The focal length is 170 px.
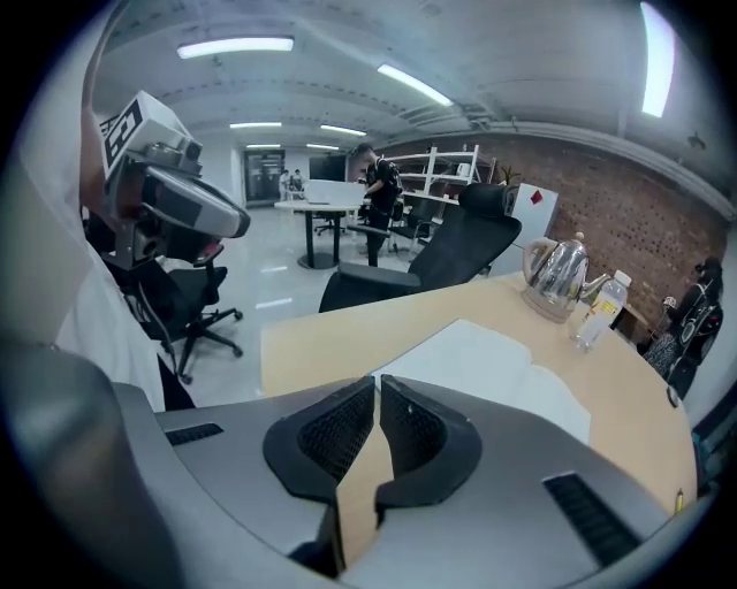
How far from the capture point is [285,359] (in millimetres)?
192

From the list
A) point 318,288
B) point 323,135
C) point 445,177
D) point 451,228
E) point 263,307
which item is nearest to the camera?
point 451,228

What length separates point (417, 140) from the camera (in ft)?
11.295

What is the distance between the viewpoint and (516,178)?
2.004m

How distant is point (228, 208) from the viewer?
103mm

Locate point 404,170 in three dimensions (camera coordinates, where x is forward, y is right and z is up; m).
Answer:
(3.707, 0.737, 2.988)

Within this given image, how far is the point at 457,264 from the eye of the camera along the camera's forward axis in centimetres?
67.7

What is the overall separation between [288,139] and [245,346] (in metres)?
6.109

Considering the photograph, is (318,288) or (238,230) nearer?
(238,230)

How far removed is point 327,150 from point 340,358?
257.45 inches

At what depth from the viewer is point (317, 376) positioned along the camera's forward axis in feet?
0.593

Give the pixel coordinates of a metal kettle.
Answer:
(555,275)

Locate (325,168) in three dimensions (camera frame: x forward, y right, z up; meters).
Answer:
(3.383, -1.122, 2.835)

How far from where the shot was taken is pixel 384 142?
165.52 inches

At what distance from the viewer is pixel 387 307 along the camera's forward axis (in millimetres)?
309

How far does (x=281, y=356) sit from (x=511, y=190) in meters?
0.840

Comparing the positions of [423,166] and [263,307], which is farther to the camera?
[423,166]

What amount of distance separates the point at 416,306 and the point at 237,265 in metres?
2.497

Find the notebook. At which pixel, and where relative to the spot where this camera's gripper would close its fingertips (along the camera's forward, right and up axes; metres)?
[495, 372], offset (0.098, 0.179, -0.060)
